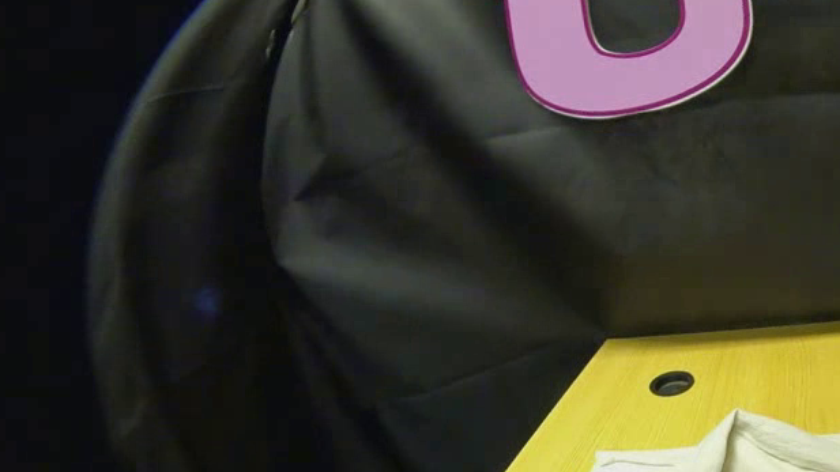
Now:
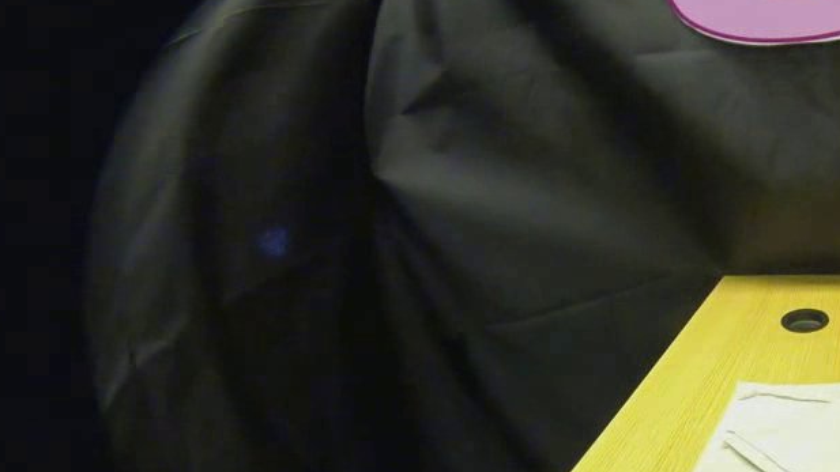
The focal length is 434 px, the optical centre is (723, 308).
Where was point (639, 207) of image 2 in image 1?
[511, 282]
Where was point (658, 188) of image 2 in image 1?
[525, 263]
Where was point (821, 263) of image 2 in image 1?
[697, 320]
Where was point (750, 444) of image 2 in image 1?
out of view
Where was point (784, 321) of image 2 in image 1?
[653, 385]
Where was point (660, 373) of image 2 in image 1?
[534, 444]
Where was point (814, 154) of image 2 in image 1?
[663, 220]
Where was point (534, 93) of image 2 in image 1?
[407, 177]
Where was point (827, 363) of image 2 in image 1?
[686, 426]
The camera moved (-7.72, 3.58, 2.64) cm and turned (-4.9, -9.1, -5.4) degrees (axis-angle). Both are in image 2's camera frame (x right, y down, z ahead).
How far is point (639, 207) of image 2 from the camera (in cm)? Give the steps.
Same point in image 1: (511, 282)
Lens distortion: too large to triangulate
Depth by eye: about 50.7 cm
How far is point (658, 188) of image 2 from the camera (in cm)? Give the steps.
Same point in image 1: (525, 263)
Lens distortion: too large to triangulate
Depth by eye: about 49.1 cm
